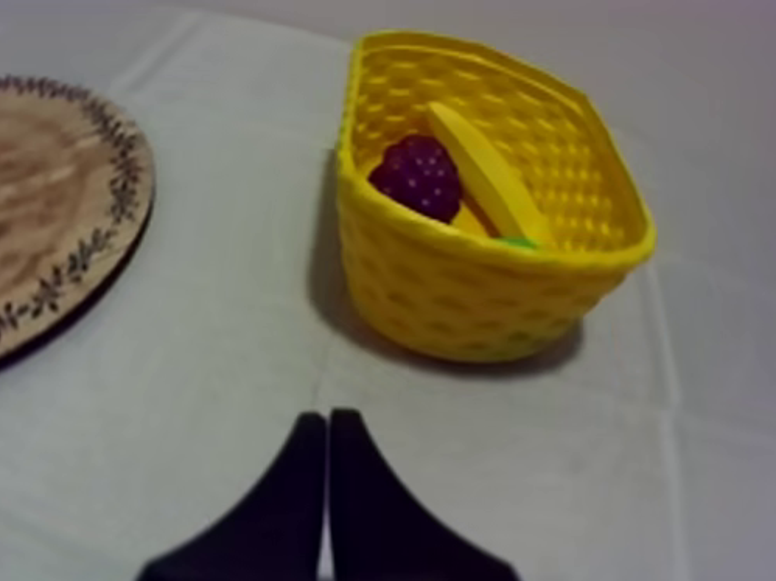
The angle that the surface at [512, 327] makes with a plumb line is 5°.
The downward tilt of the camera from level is 46°.
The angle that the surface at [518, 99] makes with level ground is 84°.
